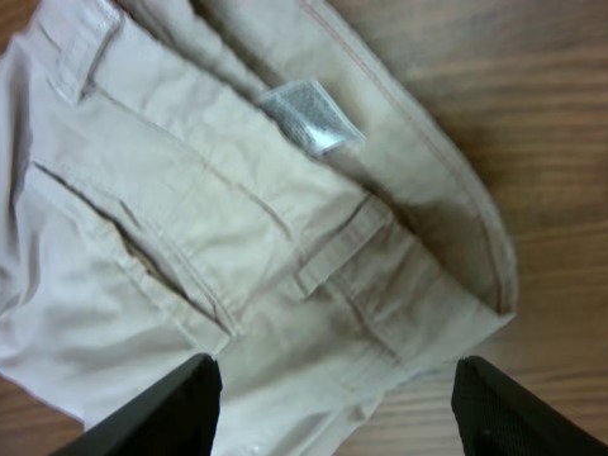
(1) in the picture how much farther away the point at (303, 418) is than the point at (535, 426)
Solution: The gap is 0.186 meters.
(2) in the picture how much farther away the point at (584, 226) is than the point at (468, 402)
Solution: The gap is 0.101 meters.
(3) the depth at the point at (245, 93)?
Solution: The camera is 0.206 meters from the point at (245, 93).
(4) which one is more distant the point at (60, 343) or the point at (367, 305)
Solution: I'd go with the point at (60, 343).
